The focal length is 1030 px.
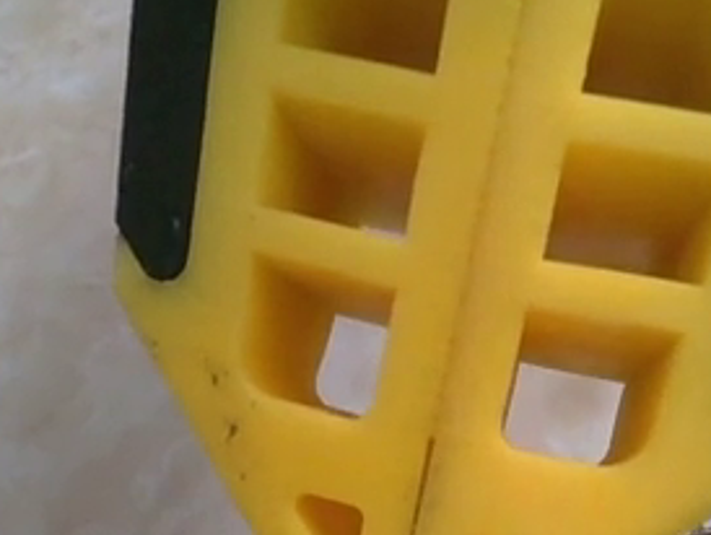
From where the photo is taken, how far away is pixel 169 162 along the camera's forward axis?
71 millimetres

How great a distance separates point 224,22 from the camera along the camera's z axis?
2.73 inches

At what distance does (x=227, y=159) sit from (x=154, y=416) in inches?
9.92

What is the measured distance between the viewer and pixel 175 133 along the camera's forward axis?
71 millimetres

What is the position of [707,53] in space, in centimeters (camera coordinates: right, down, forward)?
(2.4, -1.4, 7.1)

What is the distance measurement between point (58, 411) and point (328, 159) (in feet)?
0.857

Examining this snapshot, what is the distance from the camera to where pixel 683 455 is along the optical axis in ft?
0.220

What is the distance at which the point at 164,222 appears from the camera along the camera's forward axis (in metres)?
0.072

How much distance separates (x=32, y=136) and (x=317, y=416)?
387 mm

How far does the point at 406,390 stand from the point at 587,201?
1.8 centimetres

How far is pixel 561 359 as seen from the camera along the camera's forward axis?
2.99 inches

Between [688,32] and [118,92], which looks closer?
[688,32]

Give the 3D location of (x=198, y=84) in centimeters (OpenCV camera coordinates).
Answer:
(-1.1, -1.2, 7.0)

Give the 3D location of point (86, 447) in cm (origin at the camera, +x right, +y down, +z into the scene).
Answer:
(-8.1, 5.4, 30.4)

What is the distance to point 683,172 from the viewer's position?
0.066 meters

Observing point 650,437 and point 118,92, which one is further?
point 118,92

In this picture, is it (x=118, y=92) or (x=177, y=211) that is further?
(x=118, y=92)

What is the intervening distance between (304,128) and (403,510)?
1.10 inches

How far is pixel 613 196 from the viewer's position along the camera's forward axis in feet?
0.232

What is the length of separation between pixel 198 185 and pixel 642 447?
0.035 meters

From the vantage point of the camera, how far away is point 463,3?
0.066 meters
